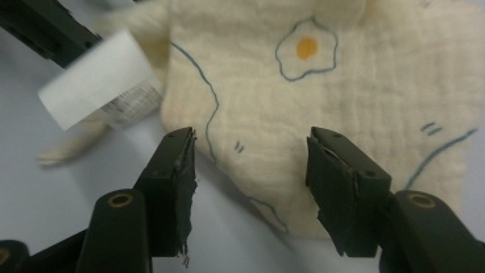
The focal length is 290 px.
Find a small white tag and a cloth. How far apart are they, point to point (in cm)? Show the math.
Small white tag: at (112, 69), depth ≈ 11.5 cm
Cloth: at (352, 54), depth ≈ 12.0 cm
Offset in the image plane ≈ 9.9 cm
Depth offset = 12.0 − 11.5 = 0.5 cm
Total distance = √(offset in the image plane² + depth offset²) = √(9.9² + 0.5²) = 9.9 cm
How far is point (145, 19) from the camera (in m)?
0.128
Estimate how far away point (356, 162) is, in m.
0.072
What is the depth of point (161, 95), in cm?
13.7
